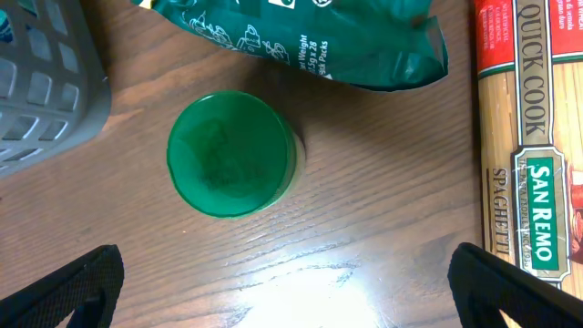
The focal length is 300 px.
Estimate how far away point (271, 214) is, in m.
0.229
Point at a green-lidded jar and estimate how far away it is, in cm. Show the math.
Pixel: (232, 154)
Endpoints: (184, 110), (275, 200)
Size in pixels = √((275 - 184)² + (200 - 110)²) = 128 px
True size ≈ 6.7 cm
Distance from the camera = focal length × true size / size in pixels = 300 × 6.7 / 128 = 15.7 cm
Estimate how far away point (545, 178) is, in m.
0.173
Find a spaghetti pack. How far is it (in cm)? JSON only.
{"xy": [533, 137], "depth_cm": 17.5}
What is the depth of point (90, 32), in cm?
25.7
